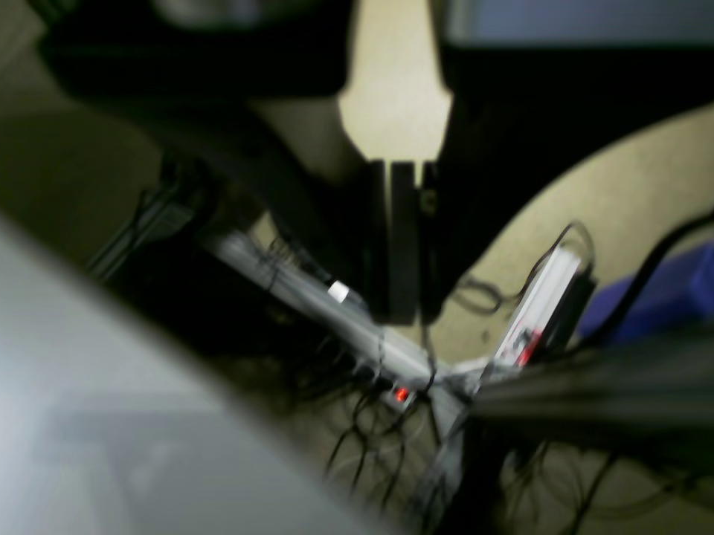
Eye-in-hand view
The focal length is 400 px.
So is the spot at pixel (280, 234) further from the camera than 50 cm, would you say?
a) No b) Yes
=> b
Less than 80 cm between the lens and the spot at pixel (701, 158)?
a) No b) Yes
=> a
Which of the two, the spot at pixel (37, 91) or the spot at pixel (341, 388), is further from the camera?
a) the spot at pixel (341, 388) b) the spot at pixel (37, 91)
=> b
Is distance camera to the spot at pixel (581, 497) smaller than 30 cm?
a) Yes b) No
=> b
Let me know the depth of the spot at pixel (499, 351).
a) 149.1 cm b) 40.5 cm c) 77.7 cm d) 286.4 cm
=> c
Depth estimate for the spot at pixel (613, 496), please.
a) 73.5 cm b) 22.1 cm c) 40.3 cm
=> a
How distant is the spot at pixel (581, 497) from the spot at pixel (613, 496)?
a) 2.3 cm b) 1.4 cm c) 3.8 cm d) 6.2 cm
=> d
